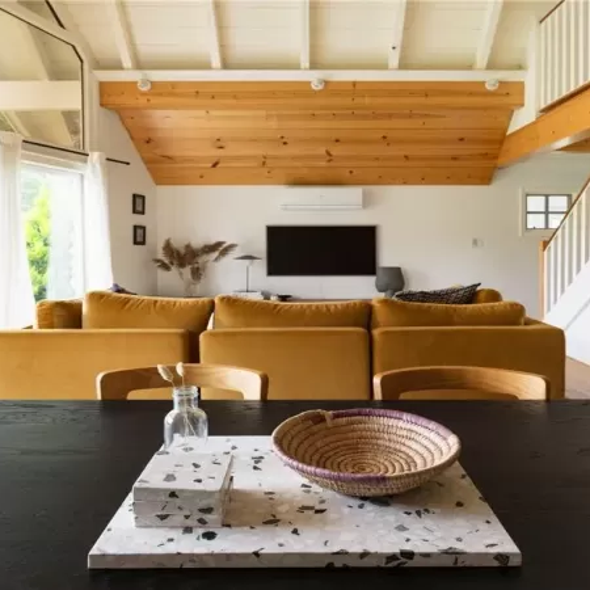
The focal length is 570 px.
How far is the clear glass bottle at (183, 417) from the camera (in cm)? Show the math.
Endpoints: (184, 385), (184, 445)
Real size ≈ 11.5 cm
Size in the image = 445 - 385 = 60 px
Depth = focal length × real size / size in the image = 570 × 11.5 / 60 = 109.2 cm
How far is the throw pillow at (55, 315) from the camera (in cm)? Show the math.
Endpoints: (35, 314), (82, 314)
Real size ≈ 26.3 cm
Size in the image = 82 - 35 = 47 px
Depth = focal length × real size / size in the image = 570 × 26.3 / 47 = 319.0 cm
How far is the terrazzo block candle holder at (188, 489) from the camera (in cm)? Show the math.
Endpoints: (132, 489), (230, 489)
Real size ≈ 13.7 cm
Size in the image = 230 - 132 = 98 px
Depth = focal length × real size / size in the image = 570 × 13.7 / 98 = 79.7 cm
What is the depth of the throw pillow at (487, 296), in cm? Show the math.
Endpoints: (473, 300), (502, 298)
Real size ≈ 19.1 cm
Size in the image = √((502 - 473)² + (300 - 298)²) = 29 px
Depth = focal length × real size / size in the image = 570 × 19.1 / 29 = 375.4 cm
